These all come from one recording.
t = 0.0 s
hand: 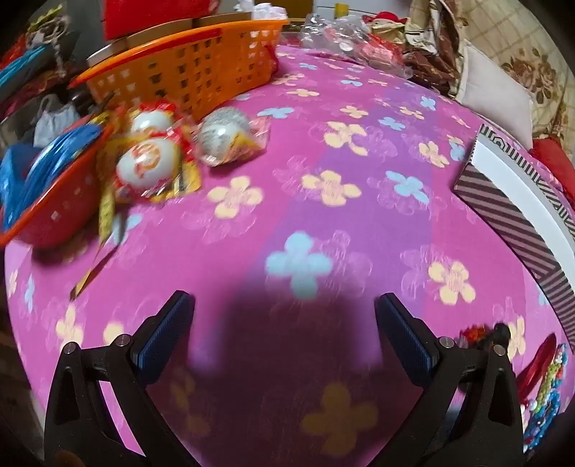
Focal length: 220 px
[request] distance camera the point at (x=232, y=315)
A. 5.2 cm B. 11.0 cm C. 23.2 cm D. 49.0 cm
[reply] B
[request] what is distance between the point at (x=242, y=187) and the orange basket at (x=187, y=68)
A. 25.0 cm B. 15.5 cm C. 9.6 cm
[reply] B
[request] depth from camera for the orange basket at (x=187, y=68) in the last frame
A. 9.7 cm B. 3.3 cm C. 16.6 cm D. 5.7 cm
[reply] C
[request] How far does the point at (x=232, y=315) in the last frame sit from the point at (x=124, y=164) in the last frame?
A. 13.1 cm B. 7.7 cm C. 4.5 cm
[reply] A
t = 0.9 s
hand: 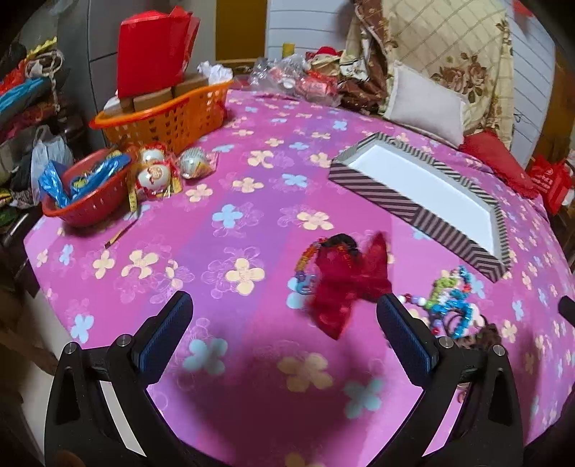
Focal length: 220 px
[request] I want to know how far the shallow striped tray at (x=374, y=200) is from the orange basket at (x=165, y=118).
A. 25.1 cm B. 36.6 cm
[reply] B
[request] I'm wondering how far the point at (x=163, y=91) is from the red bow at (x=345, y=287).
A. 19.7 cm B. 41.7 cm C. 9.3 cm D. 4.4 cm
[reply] B
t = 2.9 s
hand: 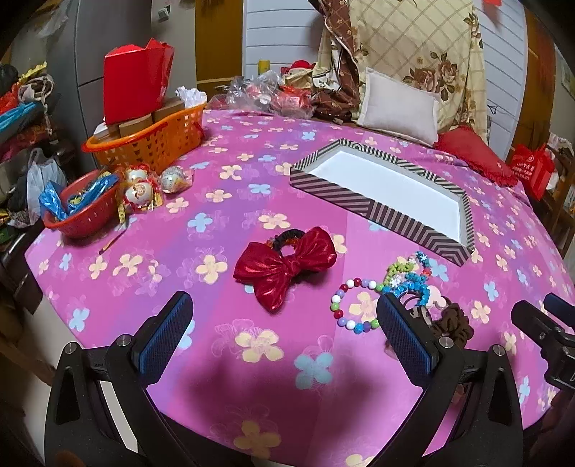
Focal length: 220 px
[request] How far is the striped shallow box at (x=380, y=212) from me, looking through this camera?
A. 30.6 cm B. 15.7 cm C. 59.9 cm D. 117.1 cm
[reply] A
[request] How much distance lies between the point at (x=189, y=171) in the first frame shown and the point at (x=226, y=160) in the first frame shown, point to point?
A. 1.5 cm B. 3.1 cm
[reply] B
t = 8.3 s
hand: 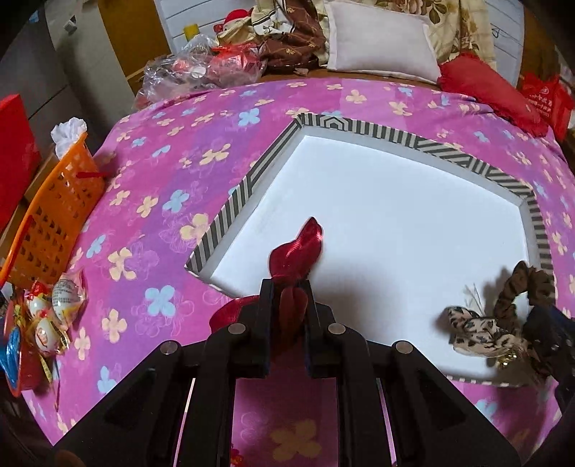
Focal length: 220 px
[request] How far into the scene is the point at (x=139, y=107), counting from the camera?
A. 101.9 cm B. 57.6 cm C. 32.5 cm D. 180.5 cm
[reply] B
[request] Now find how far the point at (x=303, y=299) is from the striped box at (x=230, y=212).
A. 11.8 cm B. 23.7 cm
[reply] A
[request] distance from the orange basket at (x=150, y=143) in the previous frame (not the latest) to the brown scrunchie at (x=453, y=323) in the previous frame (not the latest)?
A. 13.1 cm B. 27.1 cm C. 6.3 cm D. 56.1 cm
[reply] D
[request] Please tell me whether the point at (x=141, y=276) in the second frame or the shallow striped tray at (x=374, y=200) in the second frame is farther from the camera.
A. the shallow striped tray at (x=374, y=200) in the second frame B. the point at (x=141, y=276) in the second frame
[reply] A
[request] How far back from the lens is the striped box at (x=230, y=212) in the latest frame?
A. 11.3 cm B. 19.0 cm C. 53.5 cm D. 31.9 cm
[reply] B
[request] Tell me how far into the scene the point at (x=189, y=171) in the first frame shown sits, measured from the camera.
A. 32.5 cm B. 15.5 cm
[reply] B
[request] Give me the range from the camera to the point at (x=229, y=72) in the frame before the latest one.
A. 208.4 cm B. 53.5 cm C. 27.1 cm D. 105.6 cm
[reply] D
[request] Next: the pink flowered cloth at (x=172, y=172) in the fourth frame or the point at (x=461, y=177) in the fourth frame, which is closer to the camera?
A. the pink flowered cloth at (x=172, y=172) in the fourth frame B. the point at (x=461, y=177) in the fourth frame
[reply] B
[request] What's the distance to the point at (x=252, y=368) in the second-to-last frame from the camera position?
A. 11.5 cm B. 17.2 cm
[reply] B
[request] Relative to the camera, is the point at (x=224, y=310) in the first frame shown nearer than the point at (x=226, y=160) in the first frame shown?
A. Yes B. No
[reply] A
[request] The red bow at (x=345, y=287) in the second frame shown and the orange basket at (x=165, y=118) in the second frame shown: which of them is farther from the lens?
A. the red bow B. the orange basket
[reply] B
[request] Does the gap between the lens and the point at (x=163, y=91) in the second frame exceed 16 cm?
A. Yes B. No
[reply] A
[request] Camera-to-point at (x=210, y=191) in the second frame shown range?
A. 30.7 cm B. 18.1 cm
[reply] A
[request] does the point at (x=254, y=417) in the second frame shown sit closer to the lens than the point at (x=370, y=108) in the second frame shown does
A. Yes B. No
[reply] A
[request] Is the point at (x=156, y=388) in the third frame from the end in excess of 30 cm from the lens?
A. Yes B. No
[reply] B
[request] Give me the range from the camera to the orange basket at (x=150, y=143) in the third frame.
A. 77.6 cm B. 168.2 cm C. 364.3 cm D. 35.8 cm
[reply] D
